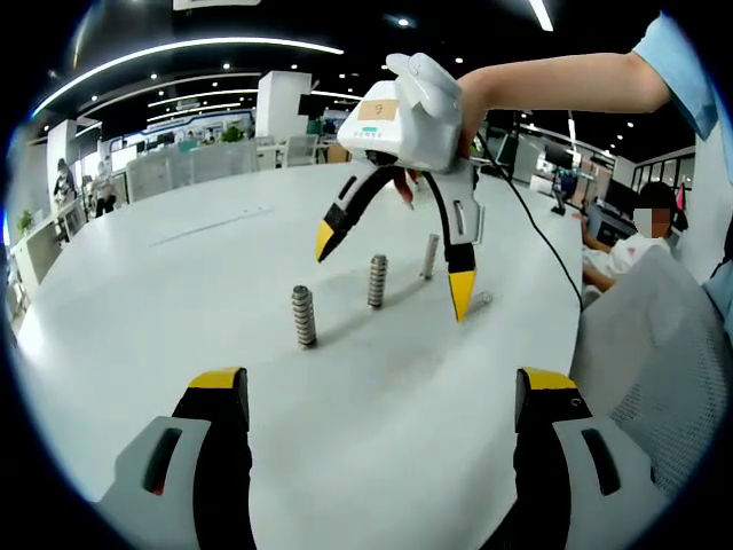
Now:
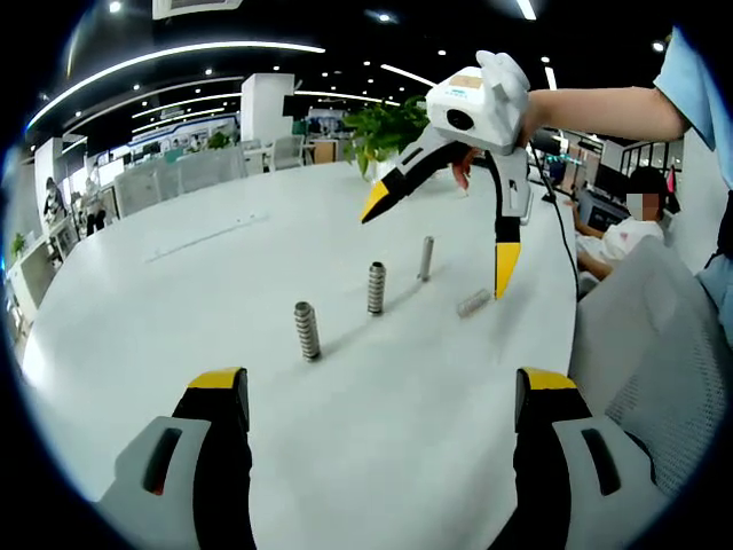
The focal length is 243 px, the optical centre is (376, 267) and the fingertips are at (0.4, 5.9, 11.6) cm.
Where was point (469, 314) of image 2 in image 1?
[470, 315]
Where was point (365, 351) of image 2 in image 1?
[363, 343]
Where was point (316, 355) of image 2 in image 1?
[312, 343]
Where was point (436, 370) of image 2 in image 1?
[433, 367]
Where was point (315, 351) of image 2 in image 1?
[311, 338]
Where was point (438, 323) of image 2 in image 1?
[437, 321]
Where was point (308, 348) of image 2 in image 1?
[304, 335]
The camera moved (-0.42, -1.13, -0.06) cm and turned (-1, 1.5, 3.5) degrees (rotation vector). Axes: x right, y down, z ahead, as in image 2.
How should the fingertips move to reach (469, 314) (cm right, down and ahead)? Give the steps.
Same point in image 1: (470, 315)
Lens distortion: too large to triangulate
Depth ≈ 25.1 cm
Right of the camera ≈ 10.3 cm
Down from the camera ≈ 5.1 cm
From the fingertips = (right, down, depth) − fingertips = (10.3, 5.1, 25.1) − (0.4, 5.9, 11.6) = (9.9, -0.8, 13.5) cm
Between the fingers? no
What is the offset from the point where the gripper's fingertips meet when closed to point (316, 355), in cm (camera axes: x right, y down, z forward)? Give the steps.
Same point in image 1: (312, 343)
Lens distortion: too large to triangulate
Depth ≈ 19.5 cm
Right of the camera ≈ -5.1 cm
Down from the camera ≈ 7.6 cm
From the fingertips = (right, down, depth) − fingertips = (-5.1, 7.6, 19.5) − (0.4, 5.9, 11.6) = (-5.5, 1.7, 7.9) cm
Between the fingers? no
